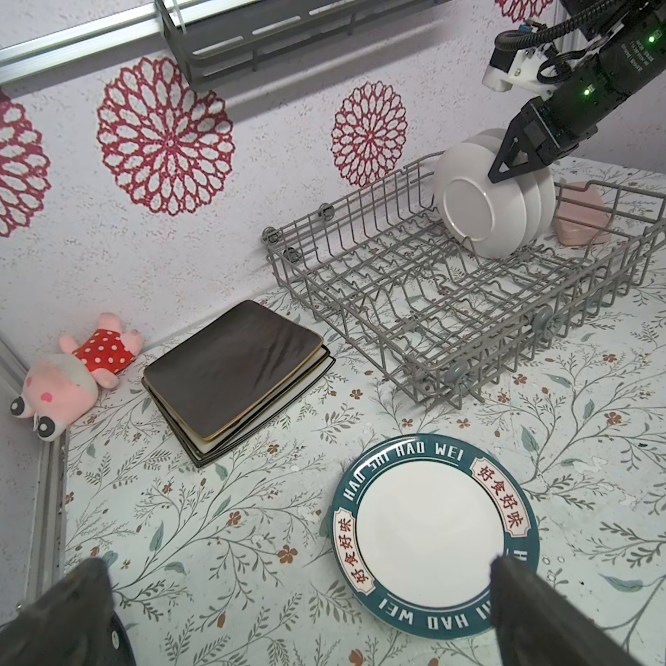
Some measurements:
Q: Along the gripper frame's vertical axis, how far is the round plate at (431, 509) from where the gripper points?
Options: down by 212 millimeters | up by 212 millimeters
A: down by 212 millimeters
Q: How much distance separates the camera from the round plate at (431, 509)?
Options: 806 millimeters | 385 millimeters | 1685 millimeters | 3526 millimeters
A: 385 millimeters
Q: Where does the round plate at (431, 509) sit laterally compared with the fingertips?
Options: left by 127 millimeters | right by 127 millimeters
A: right by 127 millimeters
